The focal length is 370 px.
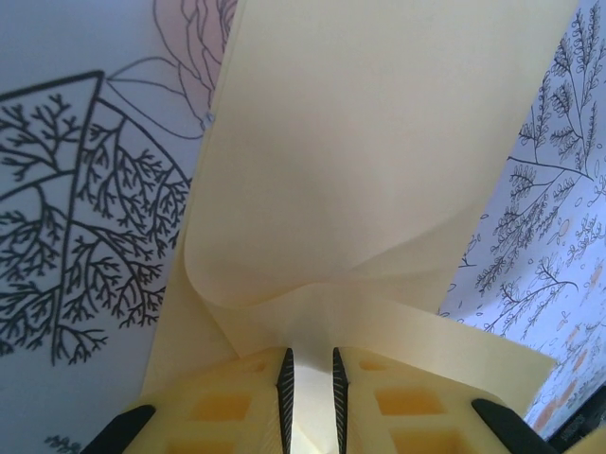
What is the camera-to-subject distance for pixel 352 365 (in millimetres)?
78

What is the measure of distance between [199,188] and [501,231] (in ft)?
0.387

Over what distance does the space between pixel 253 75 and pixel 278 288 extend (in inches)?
1.79

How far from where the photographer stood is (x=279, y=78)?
6.7cm

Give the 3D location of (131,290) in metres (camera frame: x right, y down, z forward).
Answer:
(-0.031, 0.011, 0.065)

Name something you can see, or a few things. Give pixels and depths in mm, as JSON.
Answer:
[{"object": "sheet", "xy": [360, 161], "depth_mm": 85}]

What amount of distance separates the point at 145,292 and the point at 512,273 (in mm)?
150

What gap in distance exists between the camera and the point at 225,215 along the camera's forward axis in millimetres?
71

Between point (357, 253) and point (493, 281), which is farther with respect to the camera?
point (493, 281)

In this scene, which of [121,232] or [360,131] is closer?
[121,232]

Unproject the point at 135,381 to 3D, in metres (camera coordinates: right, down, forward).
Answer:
(-0.034, 0.030, 0.072)

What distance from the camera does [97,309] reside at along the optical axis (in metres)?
0.063

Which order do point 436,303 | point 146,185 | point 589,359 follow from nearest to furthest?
point 146,185
point 436,303
point 589,359

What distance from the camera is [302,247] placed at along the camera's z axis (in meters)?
0.084

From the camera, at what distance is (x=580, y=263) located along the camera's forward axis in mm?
209

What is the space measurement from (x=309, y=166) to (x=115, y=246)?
4.0 centimetres

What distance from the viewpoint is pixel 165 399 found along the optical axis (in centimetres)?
6.6

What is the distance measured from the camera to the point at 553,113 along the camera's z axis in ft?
0.426
